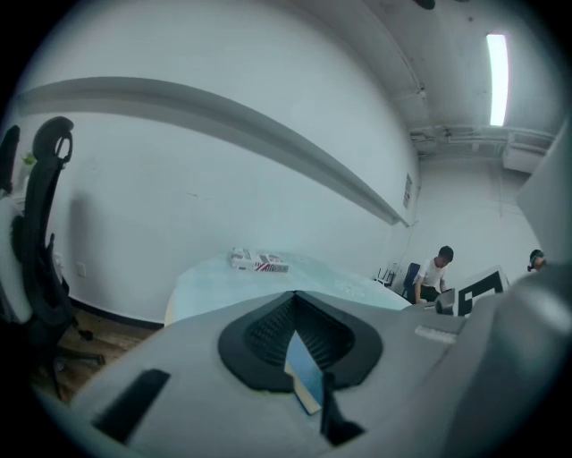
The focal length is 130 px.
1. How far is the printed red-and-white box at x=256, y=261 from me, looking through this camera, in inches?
22.4 inches or so.
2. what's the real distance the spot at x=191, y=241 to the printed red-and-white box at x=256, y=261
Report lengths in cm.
Around 42.1 centimeters.
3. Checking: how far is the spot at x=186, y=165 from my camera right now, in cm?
It's roughly 58.2 centimeters from the lens.
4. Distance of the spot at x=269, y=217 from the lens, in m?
Looks like 0.877 meters.
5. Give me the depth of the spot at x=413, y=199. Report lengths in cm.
It's roughly 207.4 centimeters from the lens.
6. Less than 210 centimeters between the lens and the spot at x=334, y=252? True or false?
True.
